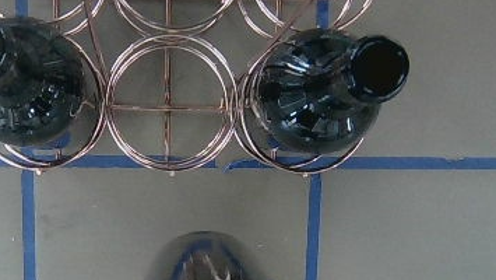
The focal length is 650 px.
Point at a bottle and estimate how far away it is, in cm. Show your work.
Pixel: (39, 79)
Edge pixels: (14, 18), (14, 144)
Apparent size = 144 - 18 = 126 px
True size ≈ 6.8 cm
Depth = focal length · true size / apparent size = 650 · 6.8 / 126 = 35.1 cm
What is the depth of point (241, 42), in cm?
51.4
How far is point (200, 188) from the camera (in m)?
0.534
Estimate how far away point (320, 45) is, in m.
0.357
